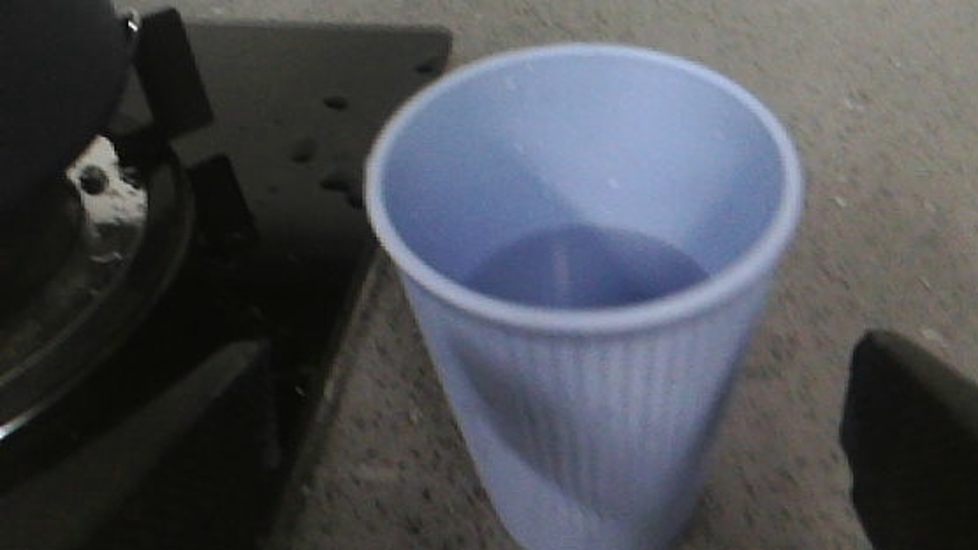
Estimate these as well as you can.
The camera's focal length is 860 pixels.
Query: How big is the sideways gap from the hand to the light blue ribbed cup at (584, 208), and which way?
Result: Right by 0.5 centimeters
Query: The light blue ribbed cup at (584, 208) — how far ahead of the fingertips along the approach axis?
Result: Around 10.4 centimeters
